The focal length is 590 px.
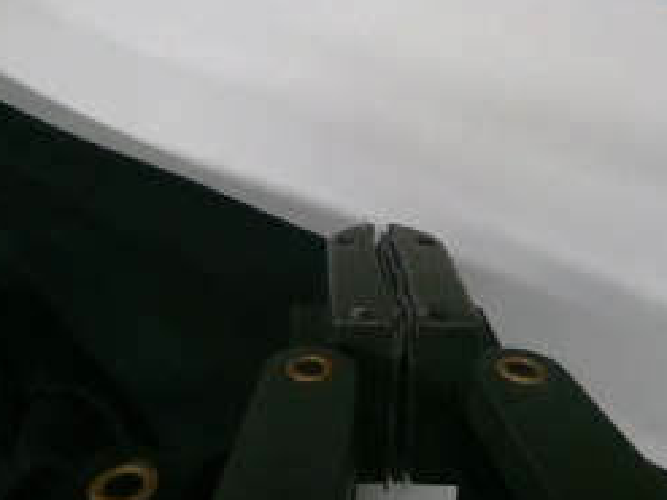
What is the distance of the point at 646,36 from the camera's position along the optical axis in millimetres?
190

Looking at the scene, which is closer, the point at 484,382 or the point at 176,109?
the point at 484,382

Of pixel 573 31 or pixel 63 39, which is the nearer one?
pixel 573 31

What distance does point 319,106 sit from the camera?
206mm

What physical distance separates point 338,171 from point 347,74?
0.132 ft

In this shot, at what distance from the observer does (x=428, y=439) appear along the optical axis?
83 millimetres

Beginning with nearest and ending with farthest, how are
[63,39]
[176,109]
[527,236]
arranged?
[527,236] < [176,109] < [63,39]

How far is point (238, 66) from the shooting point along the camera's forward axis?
0.724 feet

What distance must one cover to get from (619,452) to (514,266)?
0.376 feet

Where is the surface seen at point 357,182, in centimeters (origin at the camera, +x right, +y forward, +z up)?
(0.8, 19.1, 2.2)

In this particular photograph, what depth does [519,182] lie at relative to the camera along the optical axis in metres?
0.18

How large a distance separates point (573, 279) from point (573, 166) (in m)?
0.04

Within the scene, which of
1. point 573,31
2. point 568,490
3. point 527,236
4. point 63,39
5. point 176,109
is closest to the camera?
point 568,490

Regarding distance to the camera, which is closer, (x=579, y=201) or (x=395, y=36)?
(x=579, y=201)

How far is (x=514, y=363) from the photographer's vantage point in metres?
0.07

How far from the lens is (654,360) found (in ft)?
0.50

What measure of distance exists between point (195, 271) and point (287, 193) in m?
0.04

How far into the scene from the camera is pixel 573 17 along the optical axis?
19.9cm

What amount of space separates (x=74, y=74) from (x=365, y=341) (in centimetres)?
20.9

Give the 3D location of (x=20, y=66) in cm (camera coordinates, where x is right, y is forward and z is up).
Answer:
(-13.4, 24.5, 7.9)

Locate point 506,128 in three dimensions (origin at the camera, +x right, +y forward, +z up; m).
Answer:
(0.055, 0.188, 0.039)

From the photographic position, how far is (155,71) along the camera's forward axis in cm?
22.8

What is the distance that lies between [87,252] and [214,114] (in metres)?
0.07
